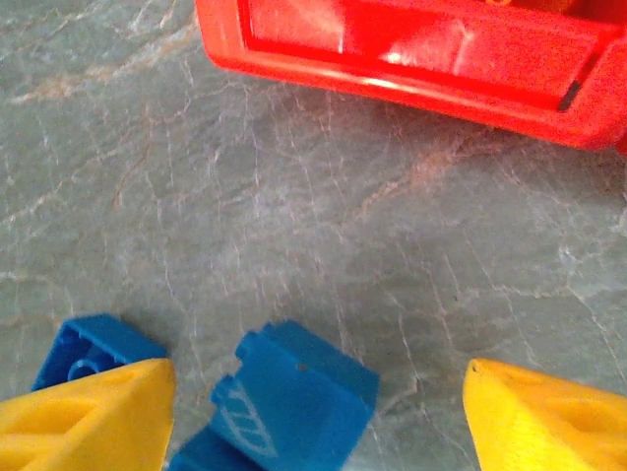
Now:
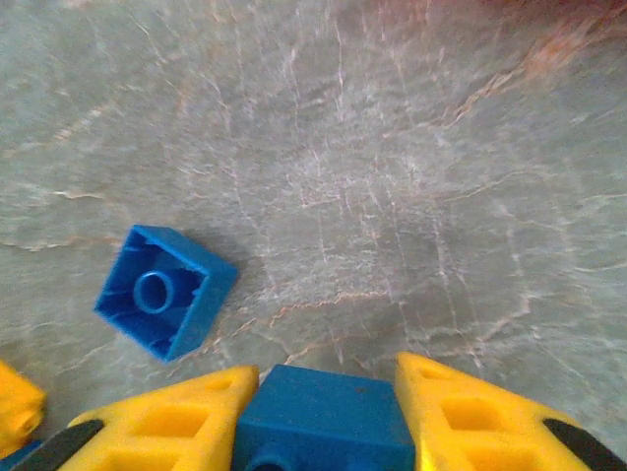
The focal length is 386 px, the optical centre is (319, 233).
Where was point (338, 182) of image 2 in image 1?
[255, 273]
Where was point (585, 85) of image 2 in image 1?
[458, 193]
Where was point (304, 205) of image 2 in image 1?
[226, 293]
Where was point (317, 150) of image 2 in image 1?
[237, 243]
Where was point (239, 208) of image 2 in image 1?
[170, 293]
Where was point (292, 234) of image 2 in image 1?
[216, 318]
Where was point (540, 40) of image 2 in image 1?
[422, 154]
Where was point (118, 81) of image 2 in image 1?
[62, 173]
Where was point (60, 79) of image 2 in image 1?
[8, 167]
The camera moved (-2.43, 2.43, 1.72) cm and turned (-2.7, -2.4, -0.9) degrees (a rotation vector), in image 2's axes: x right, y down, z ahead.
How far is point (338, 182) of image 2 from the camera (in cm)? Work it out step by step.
Same point in image 1: (255, 273)
Lens distortion: small
Without the rotation = (255, 273) rotated by (2.7, 2.4, 0.9) degrees = (271, 254)
Parallax in y = 254 − 182 = 72 px
Pixels from centre = 254 − 233 = 21 px
Depth = (focal length × move down − pixels from centre × move ahead) ÷ parallax = (386 × 2.43 − 21 × 1.72) ÷ 72 = (937.98 − 36.12) ÷ 72 = 901.86 ÷ 72 = 12.5 cm
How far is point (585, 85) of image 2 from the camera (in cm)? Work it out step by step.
Same point in image 1: (458, 193)
Lens distortion: small
Without the rotation = (458, 193) rotated by (2.7, 2.4, 0.9) degrees = (478, 176)
Parallax in x = 478 − 585 = -107 px
Pixels from centre = 478 − 319 = 159 px
Depth = (focal length × move right − pixels from centre × move ahead) ÷ parallax = (386 × (-2.43) − 159 × 1.72) ÷ (-107) = (-937.98 − 273.48) ÷ (-107) = -1211.46 ÷ (-107) = 11.3 cm
